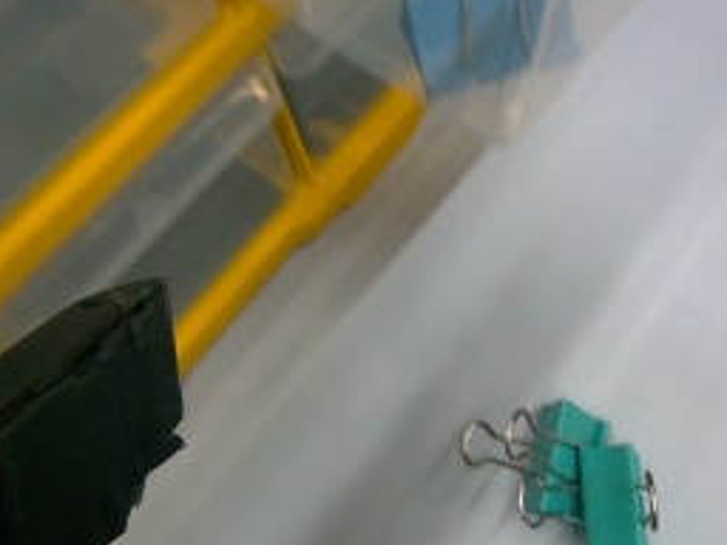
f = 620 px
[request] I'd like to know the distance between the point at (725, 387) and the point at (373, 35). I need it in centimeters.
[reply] Best guess: 19.7 cm.
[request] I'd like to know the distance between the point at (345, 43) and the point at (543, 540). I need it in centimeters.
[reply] Best guess: 18.8 cm.
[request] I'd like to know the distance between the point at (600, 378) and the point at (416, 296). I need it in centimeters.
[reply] Best guess: 8.5 cm.
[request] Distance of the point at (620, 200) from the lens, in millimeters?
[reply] Roughly 276 mm.
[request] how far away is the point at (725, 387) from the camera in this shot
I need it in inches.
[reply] The depth is 9.4 in.
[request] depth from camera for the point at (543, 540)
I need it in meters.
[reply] Maybe 0.226 m.
